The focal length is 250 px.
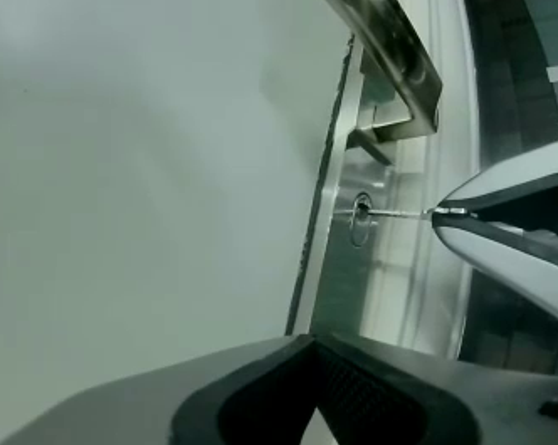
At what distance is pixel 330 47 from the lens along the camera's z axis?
16.2cm

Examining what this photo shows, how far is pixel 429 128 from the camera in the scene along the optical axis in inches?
5.68

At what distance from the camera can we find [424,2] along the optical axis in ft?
0.758

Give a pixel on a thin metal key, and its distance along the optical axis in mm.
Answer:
(384, 212), 182 mm

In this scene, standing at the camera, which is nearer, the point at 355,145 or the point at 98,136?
the point at 98,136

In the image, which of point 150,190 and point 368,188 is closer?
point 150,190

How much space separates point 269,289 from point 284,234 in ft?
0.105

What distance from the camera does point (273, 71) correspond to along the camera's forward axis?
0.132 m

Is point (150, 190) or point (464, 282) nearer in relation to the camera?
point (150, 190)

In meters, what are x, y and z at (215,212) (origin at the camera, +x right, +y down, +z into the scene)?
(-0.029, -0.005, 0.118)

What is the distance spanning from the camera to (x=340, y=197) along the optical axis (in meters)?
0.156

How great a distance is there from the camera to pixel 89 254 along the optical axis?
0.086 m

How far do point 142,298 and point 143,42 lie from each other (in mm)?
107

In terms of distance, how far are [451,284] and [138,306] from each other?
256mm

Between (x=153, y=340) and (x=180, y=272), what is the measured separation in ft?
0.103

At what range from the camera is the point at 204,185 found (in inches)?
4.47

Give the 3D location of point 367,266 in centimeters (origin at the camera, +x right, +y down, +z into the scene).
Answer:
(6.5, 3.3, 17.9)

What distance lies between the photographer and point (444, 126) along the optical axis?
8.61 inches
